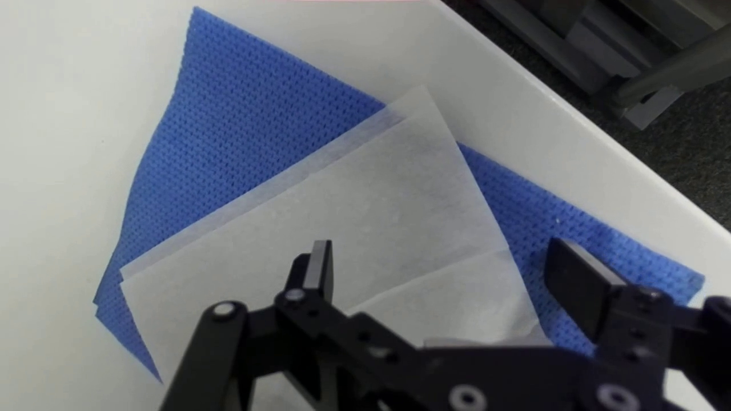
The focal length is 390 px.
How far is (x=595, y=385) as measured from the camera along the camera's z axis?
0.071 meters

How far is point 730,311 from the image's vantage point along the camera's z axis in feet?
0.334

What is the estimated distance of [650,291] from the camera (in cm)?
10.7

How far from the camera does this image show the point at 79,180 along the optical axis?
240 millimetres

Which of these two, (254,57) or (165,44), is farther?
(165,44)

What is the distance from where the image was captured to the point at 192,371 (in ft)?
0.281

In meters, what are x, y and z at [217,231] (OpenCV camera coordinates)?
(-0.074, 0.014, 0.203)

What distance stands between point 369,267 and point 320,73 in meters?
0.093

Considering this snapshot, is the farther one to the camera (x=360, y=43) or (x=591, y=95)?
(x=591, y=95)

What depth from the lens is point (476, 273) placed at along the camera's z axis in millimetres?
164

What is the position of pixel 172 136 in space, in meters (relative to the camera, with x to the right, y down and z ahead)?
(-0.100, -0.037, 0.209)

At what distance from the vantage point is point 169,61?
8.40 inches

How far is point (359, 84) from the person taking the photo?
0.603ft

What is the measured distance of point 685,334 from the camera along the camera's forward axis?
105 mm

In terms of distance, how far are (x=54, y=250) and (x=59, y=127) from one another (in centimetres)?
7.9

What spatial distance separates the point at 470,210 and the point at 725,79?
42.25 inches

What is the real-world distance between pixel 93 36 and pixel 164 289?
15.2 cm

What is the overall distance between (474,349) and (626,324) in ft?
0.129

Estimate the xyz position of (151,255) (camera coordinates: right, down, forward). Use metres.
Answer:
(-0.115, 0.028, 0.217)

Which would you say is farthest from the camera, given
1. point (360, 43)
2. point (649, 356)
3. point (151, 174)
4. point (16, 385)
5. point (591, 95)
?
point (591, 95)

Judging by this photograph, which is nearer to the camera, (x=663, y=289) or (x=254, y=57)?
(x=663, y=289)

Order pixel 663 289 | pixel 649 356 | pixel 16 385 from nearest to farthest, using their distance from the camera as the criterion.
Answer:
pixel 649 356 < pixel 663 289 < pixel 16 385

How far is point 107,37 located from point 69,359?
20.5 centimetres
